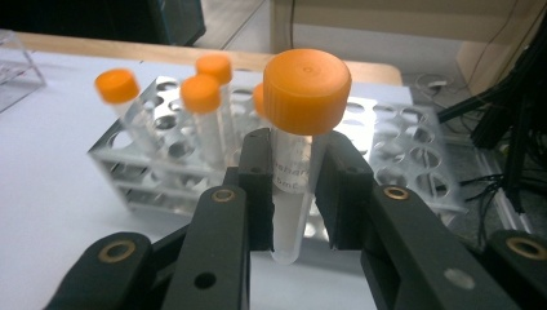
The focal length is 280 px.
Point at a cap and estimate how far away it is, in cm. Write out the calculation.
Location: (116, 85)
Endpoints: (99, 94), (134, 77)
Apparent span = √((134 − 99)² + (94 − 77)²) = 39 px
Real span ≈ 2.0 cm
Depth = focal length × real span / apparent span = 280 × 2.0 / 39 = 14.4 cm
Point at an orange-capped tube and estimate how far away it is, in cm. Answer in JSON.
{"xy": [200, 87], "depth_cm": 14.5}
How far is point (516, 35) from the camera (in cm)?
119.2
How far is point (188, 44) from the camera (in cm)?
186.7
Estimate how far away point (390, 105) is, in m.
0.23
